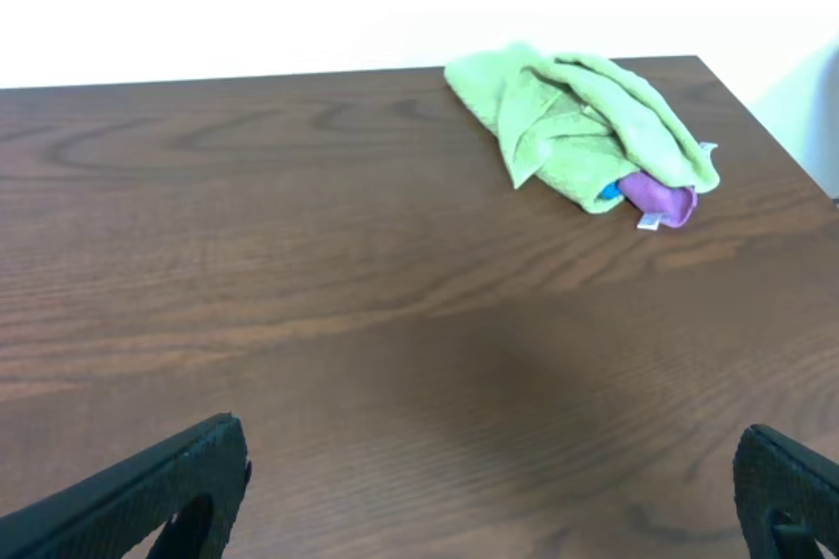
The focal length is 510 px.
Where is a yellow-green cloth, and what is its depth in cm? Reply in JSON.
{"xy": [578, 117], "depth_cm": 49.3}
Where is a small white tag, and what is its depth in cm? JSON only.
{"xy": [651, 219], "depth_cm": 49.5}
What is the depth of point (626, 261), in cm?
48.0
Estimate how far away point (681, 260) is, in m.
0.491
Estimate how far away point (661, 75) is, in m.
0.691
